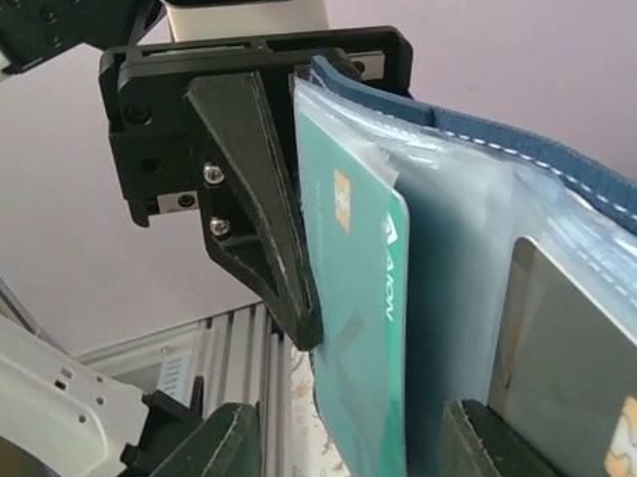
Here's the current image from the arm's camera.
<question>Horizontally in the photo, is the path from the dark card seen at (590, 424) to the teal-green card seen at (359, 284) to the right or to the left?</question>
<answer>Left.</answer>
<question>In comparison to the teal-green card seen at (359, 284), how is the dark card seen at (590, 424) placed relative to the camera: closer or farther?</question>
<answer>Closer.</answer>
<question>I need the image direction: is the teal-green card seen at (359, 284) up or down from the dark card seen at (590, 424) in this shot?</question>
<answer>Up.</answer>
